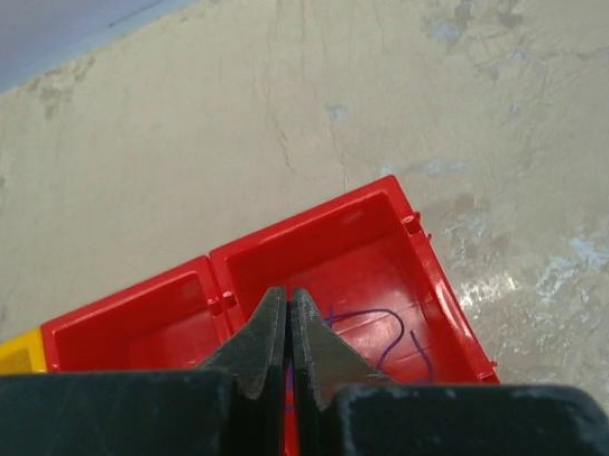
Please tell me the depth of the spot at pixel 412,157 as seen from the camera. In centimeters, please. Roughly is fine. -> 34 centimeters
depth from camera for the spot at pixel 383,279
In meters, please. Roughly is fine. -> 0.31 meters
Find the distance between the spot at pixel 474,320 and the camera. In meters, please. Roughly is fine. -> 0.30 meters
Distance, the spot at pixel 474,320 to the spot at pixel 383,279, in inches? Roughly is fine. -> 3 inches
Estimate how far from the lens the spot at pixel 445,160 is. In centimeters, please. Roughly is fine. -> 33 centimeters
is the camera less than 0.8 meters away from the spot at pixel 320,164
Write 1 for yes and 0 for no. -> 1
